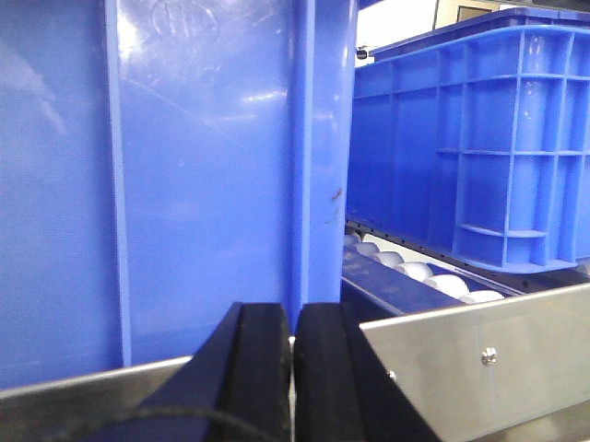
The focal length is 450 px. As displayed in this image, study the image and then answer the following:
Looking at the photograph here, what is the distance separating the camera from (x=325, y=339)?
94 millimetres

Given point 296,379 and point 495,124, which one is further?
point 495,124

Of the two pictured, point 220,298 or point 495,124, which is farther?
point 495,124

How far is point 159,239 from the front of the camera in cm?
19.6

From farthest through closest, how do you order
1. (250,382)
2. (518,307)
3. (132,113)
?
(518,307), (132,113), (250,382)

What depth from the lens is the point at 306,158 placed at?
21.0 centimetres

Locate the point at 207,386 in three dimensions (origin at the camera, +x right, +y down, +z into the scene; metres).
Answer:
(-0.013, 0.032, 0.077)

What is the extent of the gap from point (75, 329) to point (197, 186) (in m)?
0.079

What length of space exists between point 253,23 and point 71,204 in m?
0.107

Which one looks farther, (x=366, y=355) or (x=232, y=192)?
(x=232, y=192)

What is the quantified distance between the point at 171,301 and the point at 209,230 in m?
0.036

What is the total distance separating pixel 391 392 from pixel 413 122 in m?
0.349

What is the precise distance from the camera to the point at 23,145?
17.1 cm

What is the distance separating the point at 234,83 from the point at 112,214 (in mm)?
75

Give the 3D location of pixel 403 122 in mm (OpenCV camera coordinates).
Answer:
(108, -72, 414)

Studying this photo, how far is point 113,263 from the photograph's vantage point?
0.190 m

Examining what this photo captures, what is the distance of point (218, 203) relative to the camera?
204mm

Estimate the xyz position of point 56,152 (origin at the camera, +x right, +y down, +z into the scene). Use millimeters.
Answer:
(-88, -19, 176)

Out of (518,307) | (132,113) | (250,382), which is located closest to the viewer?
(250,382)

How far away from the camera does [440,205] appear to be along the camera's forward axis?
36.9 centimetres

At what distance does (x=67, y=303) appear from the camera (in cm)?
18.9

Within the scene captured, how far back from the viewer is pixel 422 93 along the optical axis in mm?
387
